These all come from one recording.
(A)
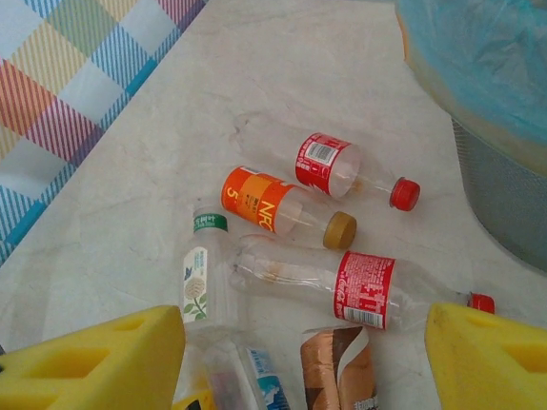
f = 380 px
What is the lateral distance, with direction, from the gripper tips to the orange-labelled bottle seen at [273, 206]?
2.7 centimetres left.
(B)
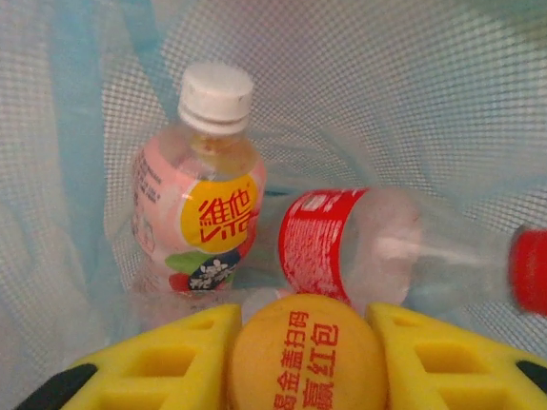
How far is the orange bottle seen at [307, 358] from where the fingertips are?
Close to 2.6 centimetres.
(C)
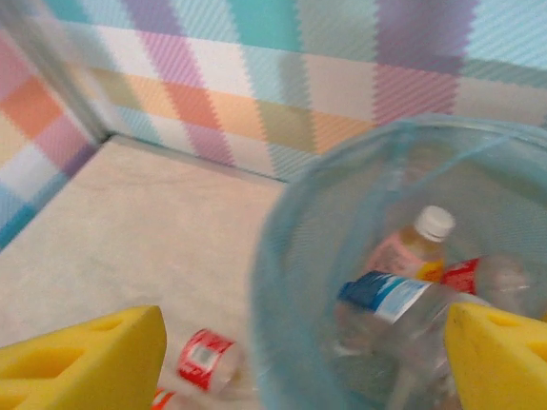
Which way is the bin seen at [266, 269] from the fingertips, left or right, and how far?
Estimate: 2.2 centimetres left.
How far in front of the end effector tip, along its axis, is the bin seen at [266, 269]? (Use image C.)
About 12.7 centimetres, forward only.
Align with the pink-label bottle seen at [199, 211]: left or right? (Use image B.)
I'm going with left.
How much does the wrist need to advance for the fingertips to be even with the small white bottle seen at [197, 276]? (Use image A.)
Roughly 23.4 centimetres.
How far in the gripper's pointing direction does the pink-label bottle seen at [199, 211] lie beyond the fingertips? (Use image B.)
The pink-label bottle seen at [199, 211] is 7.0 centimetres ahead.
